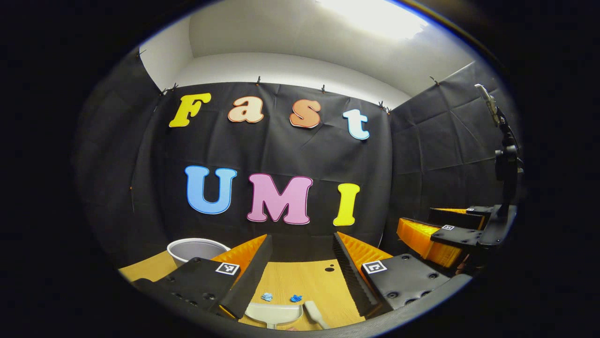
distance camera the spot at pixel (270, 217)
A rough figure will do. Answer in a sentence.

The spot at pixel (270, 217) sits 84 cm from the camera.

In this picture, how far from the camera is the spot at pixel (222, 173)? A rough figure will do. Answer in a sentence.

The camera sees the spot at pixel (222, 173) at a depth of 82 cm.

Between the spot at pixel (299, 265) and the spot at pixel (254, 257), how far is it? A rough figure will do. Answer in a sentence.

The segment joining the spot at pixel (254, 257) and the spot at pixel (299, 265) has a length of 89 cm.

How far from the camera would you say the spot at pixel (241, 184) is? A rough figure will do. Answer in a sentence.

The camera is separated from the spot at pixel (241, 184) by 84 cm.

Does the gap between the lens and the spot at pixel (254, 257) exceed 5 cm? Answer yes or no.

yes

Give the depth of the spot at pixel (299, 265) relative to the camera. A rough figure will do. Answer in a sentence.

From the viewpoint of this photo, the spot at pixel (299, 265) is 76 cm away.

